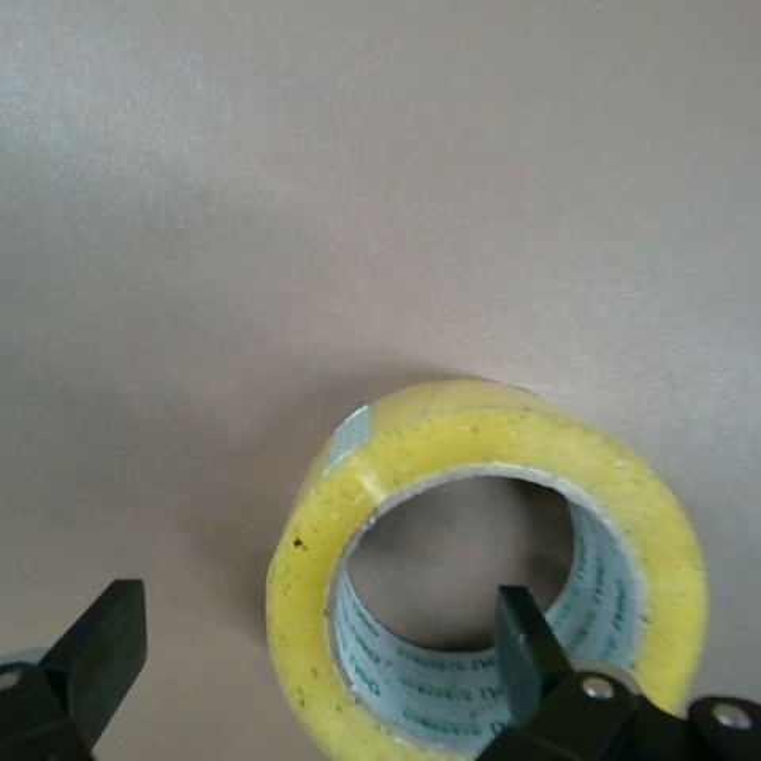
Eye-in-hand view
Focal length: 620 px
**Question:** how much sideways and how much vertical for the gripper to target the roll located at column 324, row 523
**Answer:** 2mm to the right, then 33mm up.

